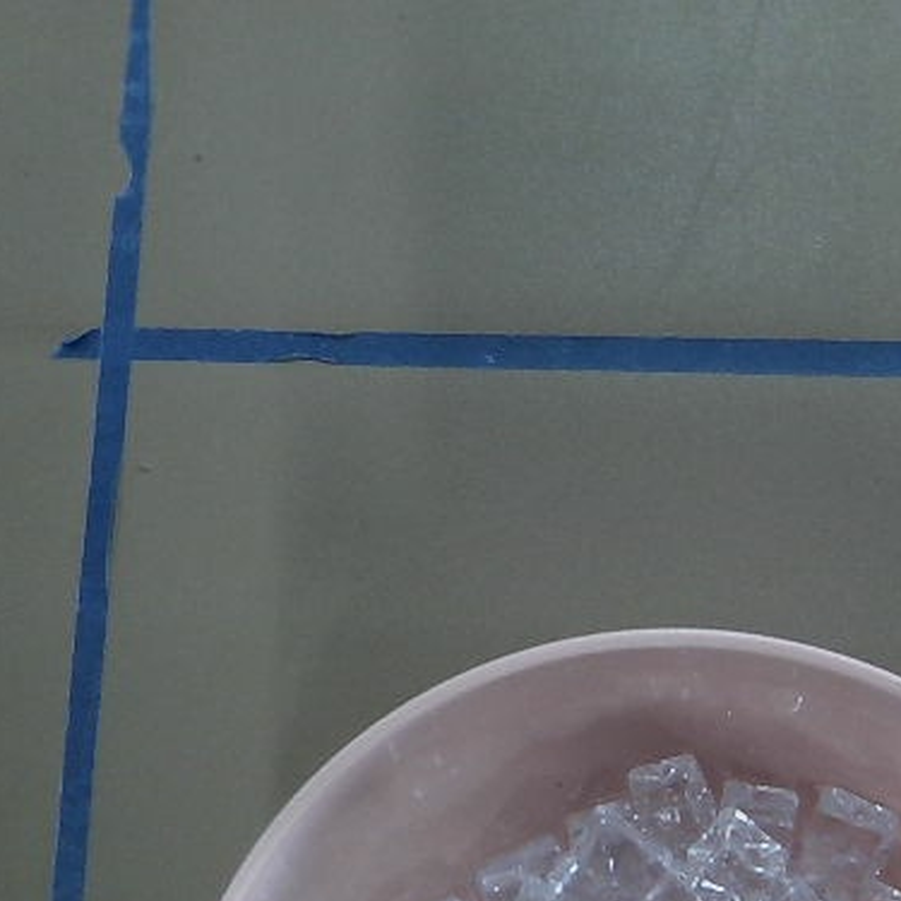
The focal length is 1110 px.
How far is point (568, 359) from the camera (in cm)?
32.3
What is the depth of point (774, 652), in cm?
21.3
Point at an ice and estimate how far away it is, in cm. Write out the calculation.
Location: (671, 794)
Opposite edges: (661, 762), (684, 848)
Span in pixels = √((684 - 661)² + (848 - 762)²) = 89 px
True span ≈ 2.3 cm
Distance = focal length · true span / span in pixels = 1110 · 2.3 / 89 = 28.7 cm
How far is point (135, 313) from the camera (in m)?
0.339
